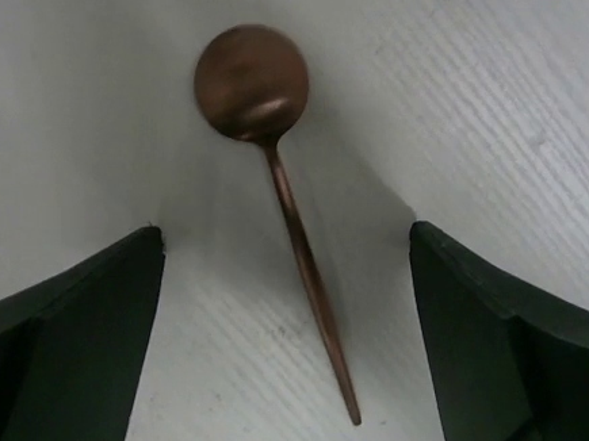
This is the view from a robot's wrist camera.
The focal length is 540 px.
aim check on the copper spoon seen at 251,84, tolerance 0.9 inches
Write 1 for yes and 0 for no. 0
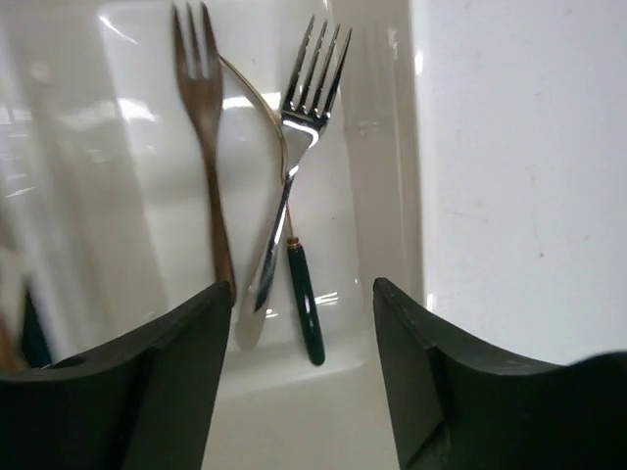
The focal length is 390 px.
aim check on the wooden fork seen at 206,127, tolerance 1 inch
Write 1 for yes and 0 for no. 0
